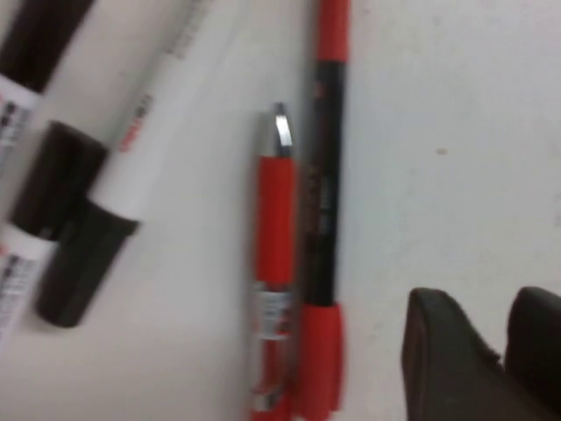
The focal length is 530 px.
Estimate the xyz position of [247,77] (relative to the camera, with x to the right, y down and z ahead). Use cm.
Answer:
(-0.8, -4.0, 15.1)

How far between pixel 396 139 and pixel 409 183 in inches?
0.57

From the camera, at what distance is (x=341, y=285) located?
0.547ft

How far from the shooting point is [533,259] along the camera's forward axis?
0.566ft

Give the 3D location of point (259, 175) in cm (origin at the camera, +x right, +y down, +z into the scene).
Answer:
(-0.5, -1.2, 15.7)

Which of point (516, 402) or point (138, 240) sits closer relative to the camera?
point (516, 402)

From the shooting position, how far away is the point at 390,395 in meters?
0.176

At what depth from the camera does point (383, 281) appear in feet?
0.552

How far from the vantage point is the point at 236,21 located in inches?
5.81

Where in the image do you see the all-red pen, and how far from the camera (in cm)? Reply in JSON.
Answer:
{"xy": [273, 264], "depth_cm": 15.7}

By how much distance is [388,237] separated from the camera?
16.6cm

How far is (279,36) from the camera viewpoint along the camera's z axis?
15.0cm

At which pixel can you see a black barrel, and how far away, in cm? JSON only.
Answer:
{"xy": [323, 220], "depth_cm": 15.7}

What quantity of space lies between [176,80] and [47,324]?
0.080 m

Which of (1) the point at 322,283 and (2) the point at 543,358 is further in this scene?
(1) the point at 322,283

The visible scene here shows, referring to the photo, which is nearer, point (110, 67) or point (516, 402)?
point (516, 402)

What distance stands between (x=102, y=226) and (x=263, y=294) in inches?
1.98

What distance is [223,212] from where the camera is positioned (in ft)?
0.521

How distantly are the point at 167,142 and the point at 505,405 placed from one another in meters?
0.111
